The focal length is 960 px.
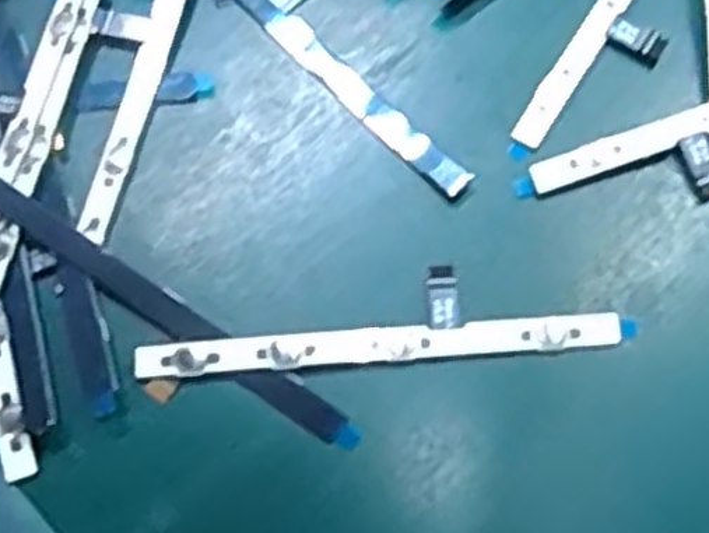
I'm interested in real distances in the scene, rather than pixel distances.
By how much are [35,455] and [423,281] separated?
0.051 m

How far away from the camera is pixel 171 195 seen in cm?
12.9

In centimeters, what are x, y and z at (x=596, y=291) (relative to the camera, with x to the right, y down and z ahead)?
(3.1, 0.3, 12.0)

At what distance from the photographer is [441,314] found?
11.9 cm

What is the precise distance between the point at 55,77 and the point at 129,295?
3.4 cm

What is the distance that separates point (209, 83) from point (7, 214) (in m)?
0.032

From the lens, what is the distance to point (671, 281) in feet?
0.393

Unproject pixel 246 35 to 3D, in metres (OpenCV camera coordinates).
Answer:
(-0.015, -0.032, 0.138)

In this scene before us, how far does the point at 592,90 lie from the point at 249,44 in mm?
48

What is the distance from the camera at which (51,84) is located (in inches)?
5.27

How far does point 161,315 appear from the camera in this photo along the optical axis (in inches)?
4.80

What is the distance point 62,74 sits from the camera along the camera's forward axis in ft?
0.442

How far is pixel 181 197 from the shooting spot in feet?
0.425

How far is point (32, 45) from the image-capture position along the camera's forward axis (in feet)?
0.451

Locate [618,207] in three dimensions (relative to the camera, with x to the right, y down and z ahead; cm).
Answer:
(3.4, -0.8, 12.4)

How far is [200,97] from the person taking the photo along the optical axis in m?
0.135

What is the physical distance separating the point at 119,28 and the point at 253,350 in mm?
51
